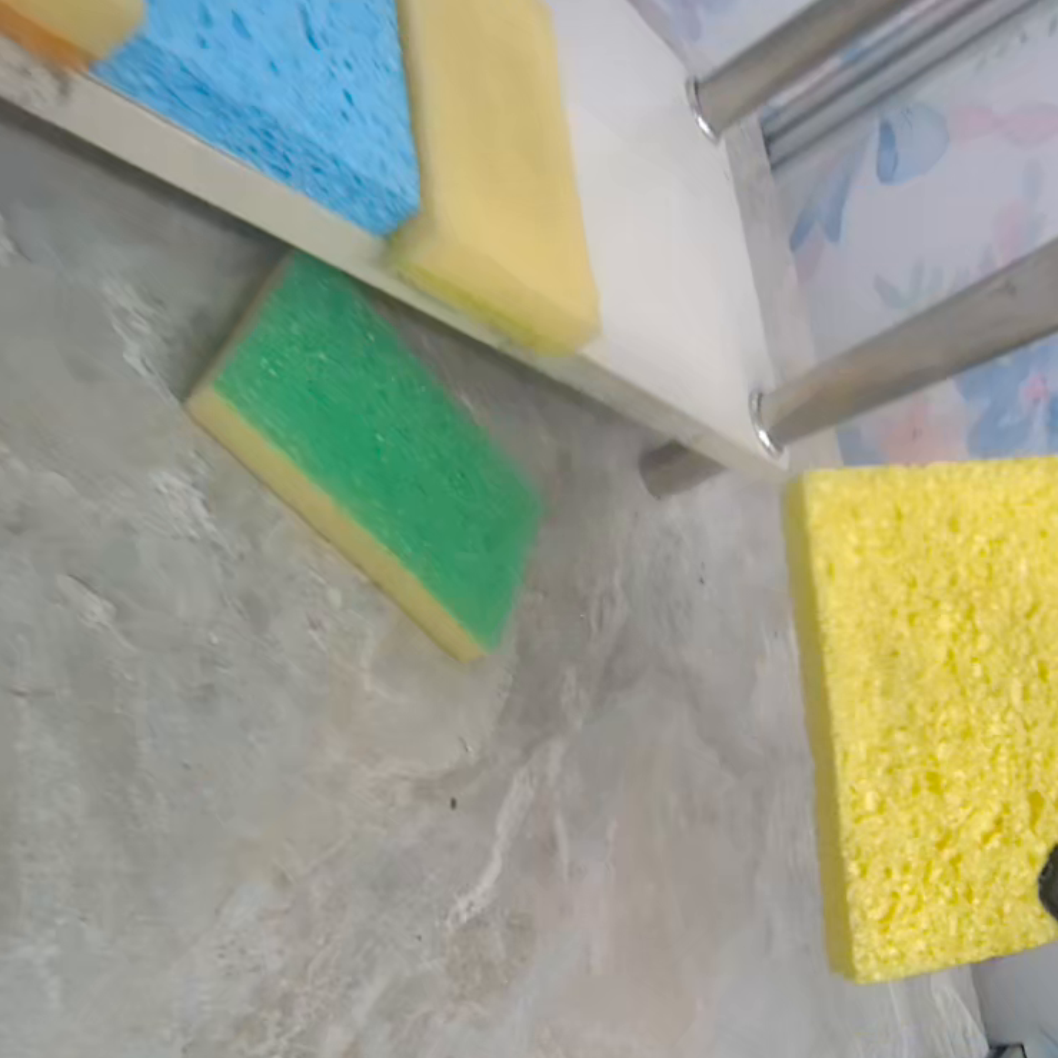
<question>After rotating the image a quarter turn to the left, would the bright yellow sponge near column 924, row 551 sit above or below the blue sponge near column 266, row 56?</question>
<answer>Above.</answer>
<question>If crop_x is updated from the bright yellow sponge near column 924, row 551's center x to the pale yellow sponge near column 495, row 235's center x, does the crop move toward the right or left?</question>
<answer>Left.</answer>
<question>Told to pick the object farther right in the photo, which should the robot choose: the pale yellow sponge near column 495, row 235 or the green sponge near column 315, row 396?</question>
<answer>The pale yellow sponge.</answer>
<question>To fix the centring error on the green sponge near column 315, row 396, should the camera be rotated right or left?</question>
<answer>Left.</answer>
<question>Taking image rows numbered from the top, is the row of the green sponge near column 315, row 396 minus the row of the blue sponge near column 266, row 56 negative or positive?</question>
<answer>Positive.</answer>
